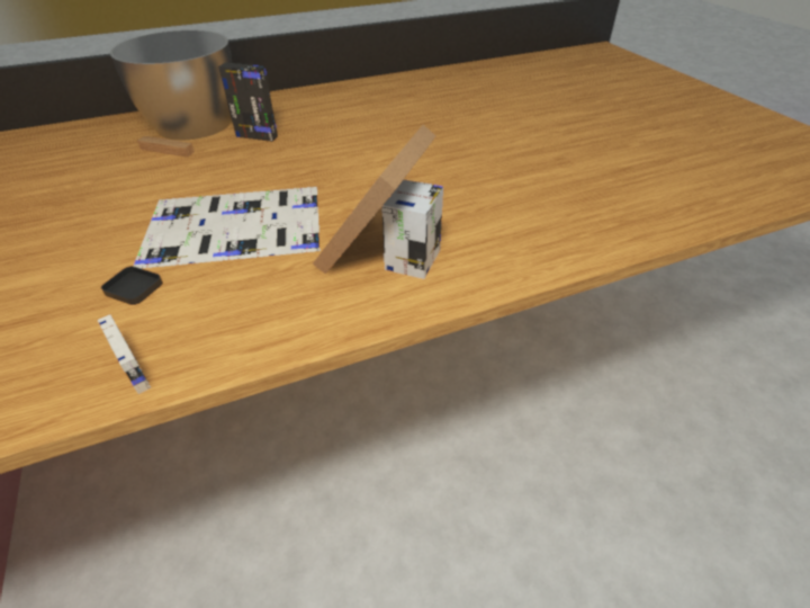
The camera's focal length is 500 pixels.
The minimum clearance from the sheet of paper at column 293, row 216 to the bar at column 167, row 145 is 172 mm.
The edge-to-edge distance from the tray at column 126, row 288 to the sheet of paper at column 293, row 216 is 8 mm.
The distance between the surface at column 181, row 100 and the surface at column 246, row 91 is 137 mm.
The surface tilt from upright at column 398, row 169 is 55 degrees.
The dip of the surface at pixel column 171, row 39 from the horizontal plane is 89 degrees.
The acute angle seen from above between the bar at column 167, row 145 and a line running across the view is 18 degrees.
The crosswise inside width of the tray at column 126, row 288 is 58 mm.
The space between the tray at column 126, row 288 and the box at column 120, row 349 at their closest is 82 mm.
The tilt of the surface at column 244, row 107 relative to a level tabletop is 90 degrees.
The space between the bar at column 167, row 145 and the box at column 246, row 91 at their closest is 103 mm.
